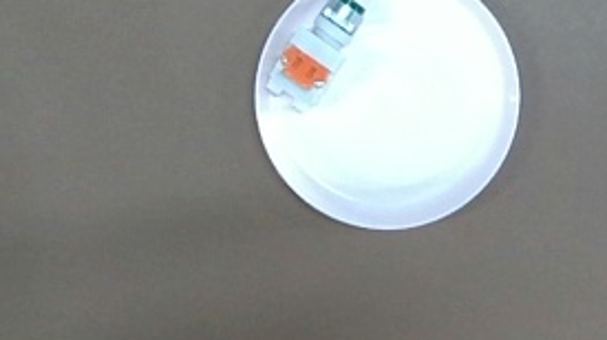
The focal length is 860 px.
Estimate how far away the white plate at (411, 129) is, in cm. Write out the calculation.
True span ≈ 18.5 cm
Edges: (254, 97), (519, 97)
Span in the image = 519 - 254 = 265 px
Depth = focal length * true span / span in the image = 860 * 18.5 / 265 = 60.0 cm
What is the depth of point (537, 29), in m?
0.603
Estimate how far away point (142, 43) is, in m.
0.609
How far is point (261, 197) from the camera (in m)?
0.622
